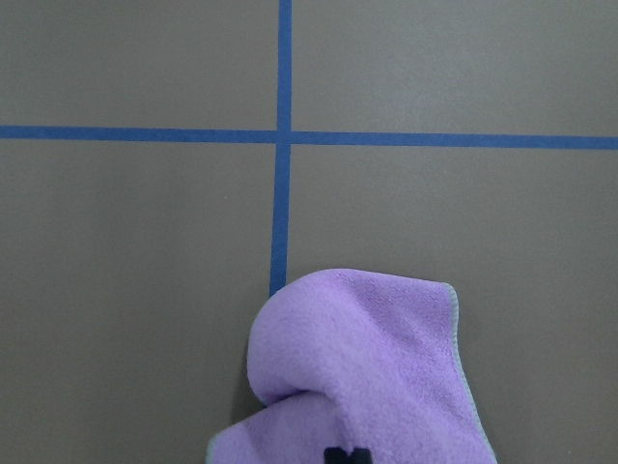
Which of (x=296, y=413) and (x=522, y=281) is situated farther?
(x=522, y=281)

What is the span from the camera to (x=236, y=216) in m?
0.29

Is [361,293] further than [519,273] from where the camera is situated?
No

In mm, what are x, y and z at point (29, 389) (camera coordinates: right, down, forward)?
(-159, 90, 252)

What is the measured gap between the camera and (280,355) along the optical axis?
21.8 centimetres

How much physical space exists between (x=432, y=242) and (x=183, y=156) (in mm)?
173

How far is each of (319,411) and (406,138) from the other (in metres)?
0.19

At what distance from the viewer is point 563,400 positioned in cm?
25.5

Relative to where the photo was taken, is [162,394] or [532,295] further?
[532,295]

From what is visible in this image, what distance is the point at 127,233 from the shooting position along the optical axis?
0.28 m

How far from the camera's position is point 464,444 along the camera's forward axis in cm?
21.6

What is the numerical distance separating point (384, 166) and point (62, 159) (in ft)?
0.71

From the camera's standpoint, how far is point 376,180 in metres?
0.30

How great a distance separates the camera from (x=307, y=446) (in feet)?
0.65

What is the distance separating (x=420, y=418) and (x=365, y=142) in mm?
177

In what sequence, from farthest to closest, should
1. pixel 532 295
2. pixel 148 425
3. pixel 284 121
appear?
pixel 284 121 > pixel 532 295 > pixel 148 425

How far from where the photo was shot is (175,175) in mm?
295

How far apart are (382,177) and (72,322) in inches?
8.34

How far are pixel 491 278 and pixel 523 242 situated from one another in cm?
3.4

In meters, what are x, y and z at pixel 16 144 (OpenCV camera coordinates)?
(-0.198, -0.058, 0.300)

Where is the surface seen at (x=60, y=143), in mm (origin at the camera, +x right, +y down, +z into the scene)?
(-168, -59, 301)

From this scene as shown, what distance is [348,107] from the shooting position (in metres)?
0.31

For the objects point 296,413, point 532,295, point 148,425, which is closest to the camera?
point 296,413
